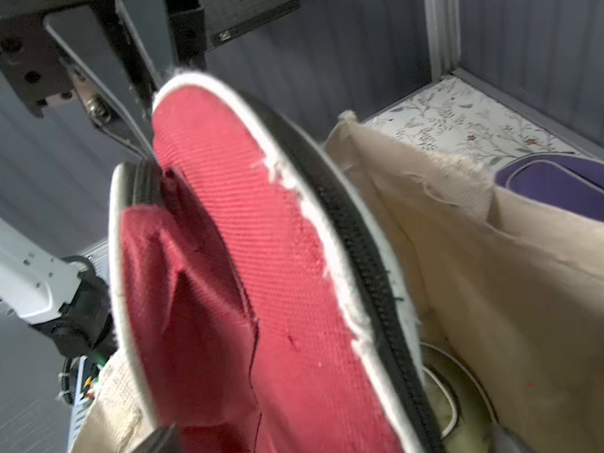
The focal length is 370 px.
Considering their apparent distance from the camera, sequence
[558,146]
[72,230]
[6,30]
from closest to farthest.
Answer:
1. [6,30]
2. [558,146]
3. [72,230]

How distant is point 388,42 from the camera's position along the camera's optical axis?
0.76 m

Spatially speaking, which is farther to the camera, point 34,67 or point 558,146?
point 558,146

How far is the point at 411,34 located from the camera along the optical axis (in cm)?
75.7

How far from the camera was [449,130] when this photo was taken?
0.66 m

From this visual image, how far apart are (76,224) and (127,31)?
27.44 inches

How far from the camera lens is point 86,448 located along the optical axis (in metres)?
0.21

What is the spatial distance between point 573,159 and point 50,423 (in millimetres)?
822

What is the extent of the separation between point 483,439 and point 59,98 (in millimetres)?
392

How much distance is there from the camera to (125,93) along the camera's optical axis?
0.16 m

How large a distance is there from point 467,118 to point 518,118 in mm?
85

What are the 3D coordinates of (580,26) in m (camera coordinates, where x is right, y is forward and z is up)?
(0.379, 0.473, 0.253)

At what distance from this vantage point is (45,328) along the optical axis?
49.3 cm

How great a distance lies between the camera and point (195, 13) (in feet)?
0.68

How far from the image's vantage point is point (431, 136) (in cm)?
66.1

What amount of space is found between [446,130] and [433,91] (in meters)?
0.13

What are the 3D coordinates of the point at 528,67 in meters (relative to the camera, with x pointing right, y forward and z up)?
(0.383, 0.595, 0.250)

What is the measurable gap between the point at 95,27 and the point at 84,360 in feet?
1.79

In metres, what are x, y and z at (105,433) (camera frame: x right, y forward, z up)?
(-0.107, 0.212, -0.107)

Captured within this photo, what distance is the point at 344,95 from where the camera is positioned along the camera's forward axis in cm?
79.1

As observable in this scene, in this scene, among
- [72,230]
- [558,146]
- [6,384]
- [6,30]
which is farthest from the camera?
[72,230]

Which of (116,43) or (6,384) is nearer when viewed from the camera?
(116,43)

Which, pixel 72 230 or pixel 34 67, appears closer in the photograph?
pixel 34 67
